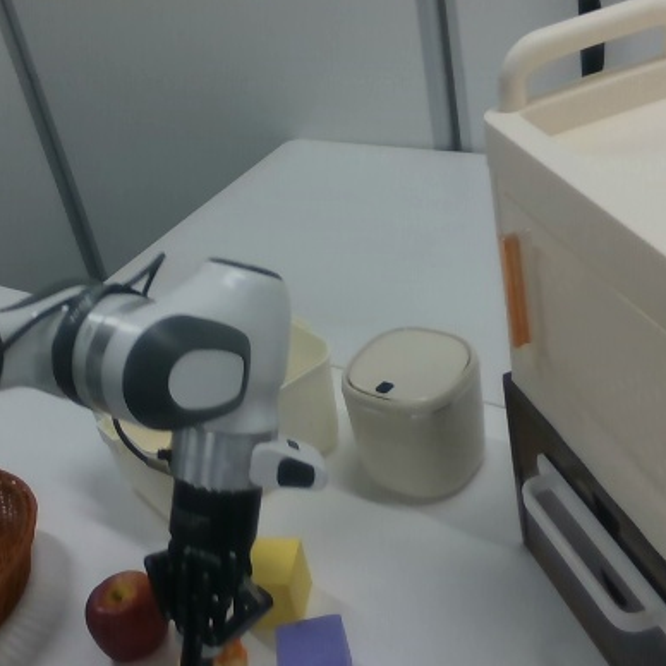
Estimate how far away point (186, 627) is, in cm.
88.5
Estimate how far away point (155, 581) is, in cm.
90.5
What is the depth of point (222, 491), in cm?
84.0
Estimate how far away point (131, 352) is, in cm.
73.6
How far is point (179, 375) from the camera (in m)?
0.742
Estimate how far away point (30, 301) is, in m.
0.820
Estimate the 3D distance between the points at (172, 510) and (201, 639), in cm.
11.4
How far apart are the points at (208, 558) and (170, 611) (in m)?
0.069
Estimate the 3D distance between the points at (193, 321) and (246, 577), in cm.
23.4
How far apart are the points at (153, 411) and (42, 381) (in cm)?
11.7
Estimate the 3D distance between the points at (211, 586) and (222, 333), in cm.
22.4
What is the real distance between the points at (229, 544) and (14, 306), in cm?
25.6
